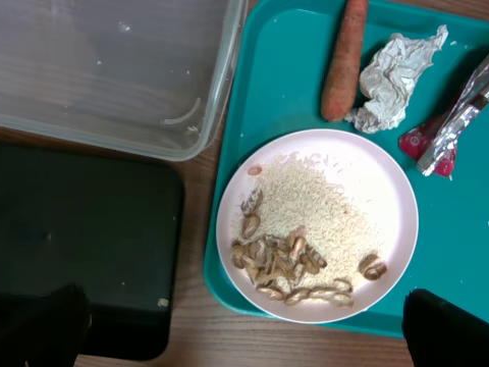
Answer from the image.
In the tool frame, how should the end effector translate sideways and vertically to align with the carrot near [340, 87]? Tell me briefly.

You'd move 7.8 cm to the right and 2.4 cm up.

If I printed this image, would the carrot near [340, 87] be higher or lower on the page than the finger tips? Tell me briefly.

The carrot near [340, 87] is higher in the image.

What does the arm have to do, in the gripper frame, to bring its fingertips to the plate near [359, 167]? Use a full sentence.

You'd move 10.4 cm to the right, 4.9 cm down and 21.2 cm forward.

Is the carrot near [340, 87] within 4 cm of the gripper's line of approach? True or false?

false

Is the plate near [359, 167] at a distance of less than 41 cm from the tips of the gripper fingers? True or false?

true

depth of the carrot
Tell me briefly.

The carrot is at a depth of 27.4 cm.

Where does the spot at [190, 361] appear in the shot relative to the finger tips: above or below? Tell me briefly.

In the shot, the spot at [190, 361] is below the finger tips.

